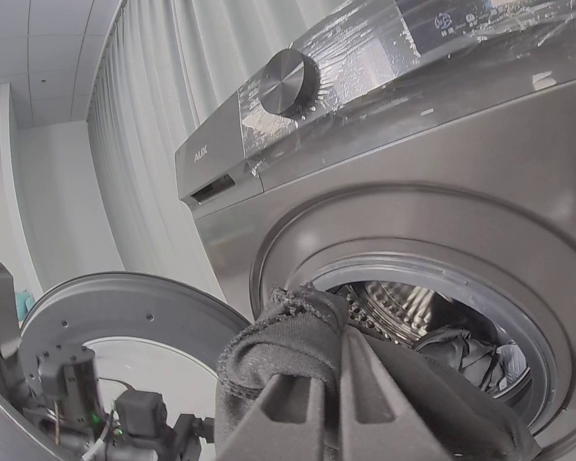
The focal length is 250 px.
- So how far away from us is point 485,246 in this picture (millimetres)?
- Point 485,246 sits about 153 millimetres away.
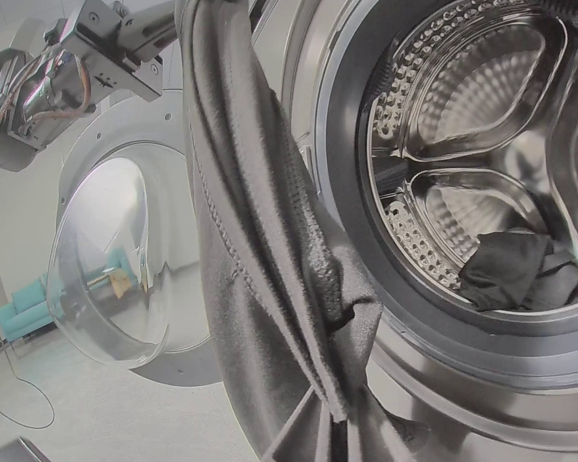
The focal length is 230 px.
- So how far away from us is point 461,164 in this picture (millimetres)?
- Point 461,164 sits about 349 millimetres away.
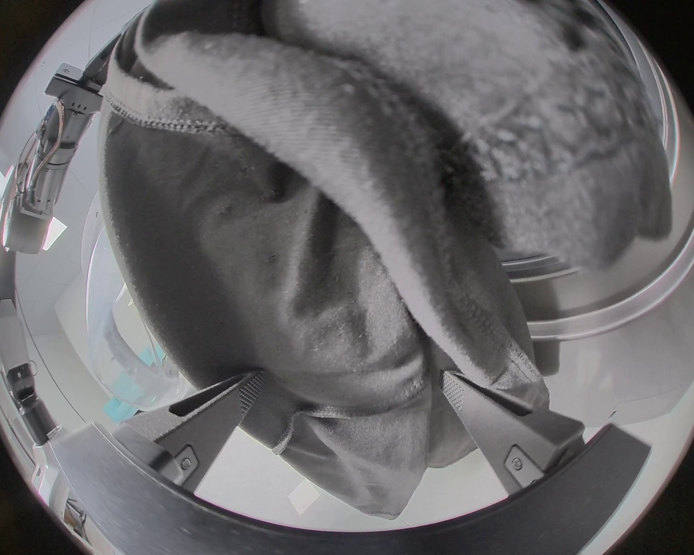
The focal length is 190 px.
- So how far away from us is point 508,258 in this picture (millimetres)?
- Point 508,258 sits about 110 millimetres away.
